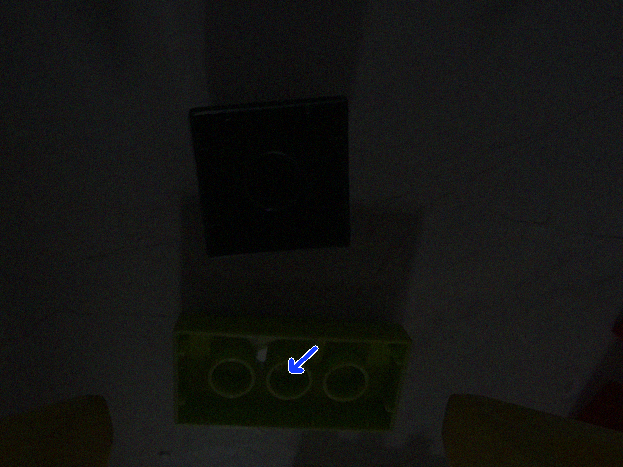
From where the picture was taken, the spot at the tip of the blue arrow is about 12.3 centimeters away.
